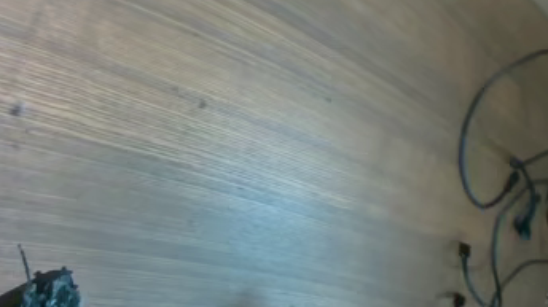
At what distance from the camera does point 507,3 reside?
708 millimetres

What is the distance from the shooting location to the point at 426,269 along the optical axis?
663mm

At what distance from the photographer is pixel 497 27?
2.289ft

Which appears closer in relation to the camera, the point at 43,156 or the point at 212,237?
the point at 43,156

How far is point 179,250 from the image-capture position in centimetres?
45.4

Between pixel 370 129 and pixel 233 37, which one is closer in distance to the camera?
pixel 233 37

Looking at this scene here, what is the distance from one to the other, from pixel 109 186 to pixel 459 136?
458 millimetres

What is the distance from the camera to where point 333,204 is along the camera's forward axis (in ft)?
1.813

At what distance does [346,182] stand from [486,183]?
0.284m

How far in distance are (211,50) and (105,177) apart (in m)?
0.134

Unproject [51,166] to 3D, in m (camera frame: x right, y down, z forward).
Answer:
(-0.156, 0.008, 0.387)

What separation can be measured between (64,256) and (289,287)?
0.221 meters

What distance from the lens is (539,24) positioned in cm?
76.6

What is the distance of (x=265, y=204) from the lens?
1.642 feet

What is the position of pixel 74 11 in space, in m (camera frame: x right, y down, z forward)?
(-0.142, -0.102, 0.381)

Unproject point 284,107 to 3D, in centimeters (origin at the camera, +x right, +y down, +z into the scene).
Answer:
(1.1, -4.5, 50.0)

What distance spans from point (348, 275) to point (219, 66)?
11.01 inches

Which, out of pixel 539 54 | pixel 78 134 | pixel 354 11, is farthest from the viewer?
pixel 539 54

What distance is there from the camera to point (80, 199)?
1.318 feet

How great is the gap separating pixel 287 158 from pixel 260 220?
0.212 feet

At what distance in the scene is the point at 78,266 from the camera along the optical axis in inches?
16.06

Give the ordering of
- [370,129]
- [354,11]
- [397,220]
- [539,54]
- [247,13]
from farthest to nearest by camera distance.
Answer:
[539,54], [397,220], [370,129], [354,11], [247,13]

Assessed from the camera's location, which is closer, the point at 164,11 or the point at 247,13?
the point at 164,11
